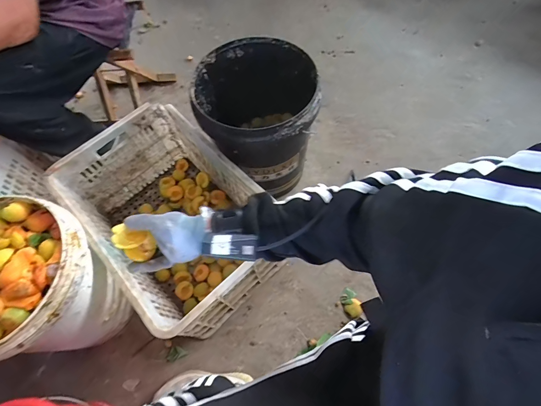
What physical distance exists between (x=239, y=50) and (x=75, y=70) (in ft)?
1.487

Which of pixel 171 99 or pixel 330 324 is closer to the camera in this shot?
pixel 330 324

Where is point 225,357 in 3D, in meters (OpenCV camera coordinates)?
(-0.117, 0.403, 0.802)

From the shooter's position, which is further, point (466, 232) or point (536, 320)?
point (466, 232)

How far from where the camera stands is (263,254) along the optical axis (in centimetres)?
41.5

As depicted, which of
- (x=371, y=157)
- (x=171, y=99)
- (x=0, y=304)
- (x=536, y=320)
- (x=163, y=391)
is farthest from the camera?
(x=171, y=99)

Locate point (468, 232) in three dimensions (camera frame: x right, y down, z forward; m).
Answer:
(0.111, 0.016, 0.171)

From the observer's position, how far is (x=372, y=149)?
3.680 feet

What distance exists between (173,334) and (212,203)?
17.22 inches

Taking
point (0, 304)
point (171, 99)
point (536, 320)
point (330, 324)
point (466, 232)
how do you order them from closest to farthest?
point (536, 320) < point (466, 232) < point (0, 304) < point (330, 324) < point (171, 99)

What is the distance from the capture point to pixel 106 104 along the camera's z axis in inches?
45.48

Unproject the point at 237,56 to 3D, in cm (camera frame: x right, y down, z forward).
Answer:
(-9.4, -40.8, 85.5)

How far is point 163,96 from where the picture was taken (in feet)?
4.038

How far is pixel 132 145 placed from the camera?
0.890m

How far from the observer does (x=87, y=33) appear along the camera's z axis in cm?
81.7

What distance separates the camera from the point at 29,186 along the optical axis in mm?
917

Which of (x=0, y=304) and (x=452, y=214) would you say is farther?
(x=0, y=304)

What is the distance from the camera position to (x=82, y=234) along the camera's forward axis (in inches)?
25.58

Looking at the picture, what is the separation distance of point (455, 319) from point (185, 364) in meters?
0.786

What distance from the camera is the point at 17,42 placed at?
690 millimetres

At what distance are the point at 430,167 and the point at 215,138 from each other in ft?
2.372

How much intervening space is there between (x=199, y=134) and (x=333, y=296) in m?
0.563

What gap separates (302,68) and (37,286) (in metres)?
0.801
